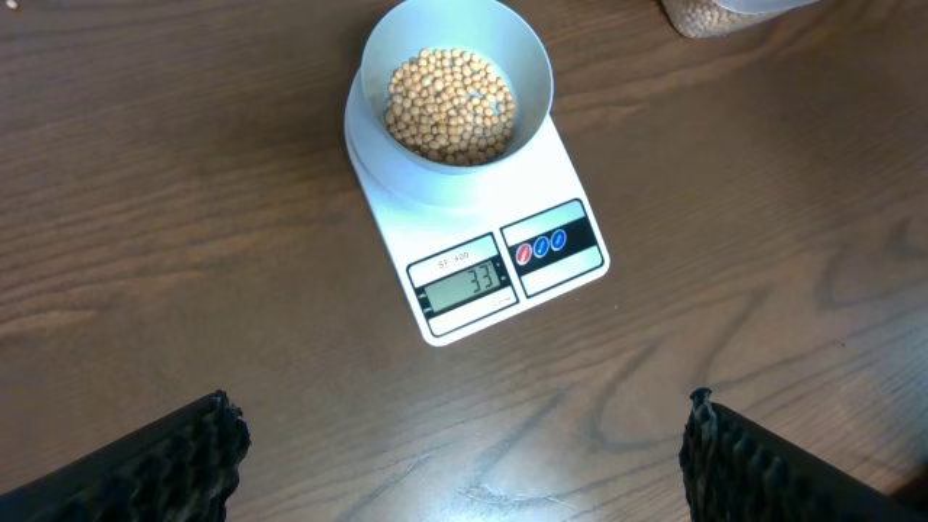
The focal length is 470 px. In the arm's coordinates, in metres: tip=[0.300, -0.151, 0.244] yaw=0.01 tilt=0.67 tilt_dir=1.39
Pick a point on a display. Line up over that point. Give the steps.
Display: pixel (453, 290)
Where the gripper would land: (414, 374)
Error right in the picture ≈ 0.025 m
Error up in the picture ≈ 0.059 m
Picture right, in the arm's axes = (cos(yaw), sin(yaw)) = (cos(0.01), sin(0.01)) = (1.000, 0.010)
Picture up, in the arm's axes = (-sin(yaw), cos(yaw)) = (-0.010, 1.000)
Move = error right × picture right + error up × picture up = 0.025 × (1.000, 0.010) + 0.059 × (-0.010, 1.000) = (0.024, 0.059) m
New position = tip + move = (0.300, -0.151) + (0.024, 0.059) = (0.324, -0.092) m
Distance to move = √(0.024² + 0.059²) = 0.064 m
Lined up before moving (within 0.02 m)? 0.064 ≥ 0.02, so no
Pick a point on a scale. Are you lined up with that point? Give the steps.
Scale: pixel (490, 234)
Where the gripper would land: (414, 374)
Error right in the picture ≈ 0.051 m
Error up in the picture ≈ 0.099 m
Picture right, in the arm's axes = (cos(yaw), sin(yaw)) = (cos(0.01), sin(0.01)) = (1.000, 0.010)
Picture up, in the arm's axes = (-sin(yaw), cos(yaw)) = (-0.010, 1.000)
Move = error right × picture right + error up × picture up = 0.051 × (1.000, 0.010) + 0.099 × (-0.010, 1.000) = (0.050, 0.100) m
New position = tip + move = (0.300, -0.151) + (0.050, 0.100) = (0.350, -0.051) m
Distance to move = √(0.050² + 0.100²) = 0.112 m
Lined up (within 0.02 m)? 0.112 ≥ 0.02, so no
